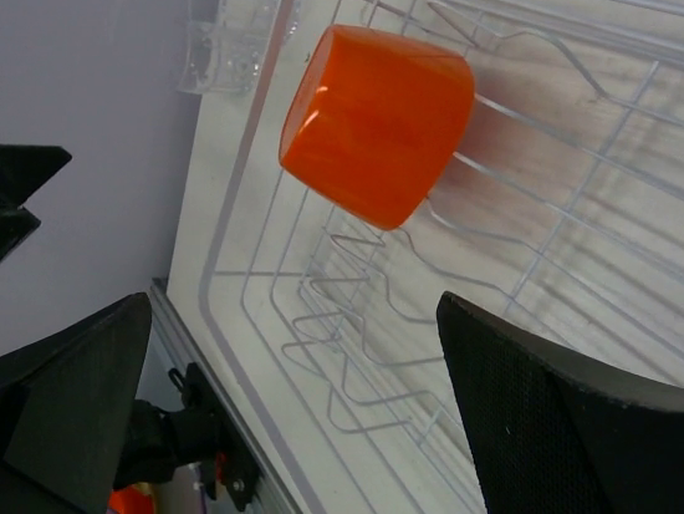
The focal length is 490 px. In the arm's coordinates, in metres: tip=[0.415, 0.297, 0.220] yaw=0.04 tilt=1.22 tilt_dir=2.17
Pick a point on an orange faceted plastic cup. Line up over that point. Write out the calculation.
Orange faceted plastic cup: at (378, 115)
Going straight down, the gripper lands at: (600, 266)
Offset right in the picture ~ -0.055 m
Offset up in the picture ~ 0.077 m
Picture right, in the arm's axes = (cos(yaw), sin(yaw)) = (cos(0.04), sin(0.04)) = (0.999, 0.040)
Picture up, in the arm's axes = (-sin(yaw), cos(yaw)) = (-0.040, 0.999)
Move = offset right * picture right + offset up * picture up = -0.055 * (0.999, 0.040) + 0.077 * (-0.040, 0.999) = (-0.058, 0.075) m
Target = tip + move = (0.415, 0.297) + (-0.058, 0.075) = (0.357, 0.372) m
Distance to move = sqrt((-0.058)**2 + 0.075**2) = 0.095 m
Lined up before the move (within 0.02 m)? 0.095 >= 0.02, so no
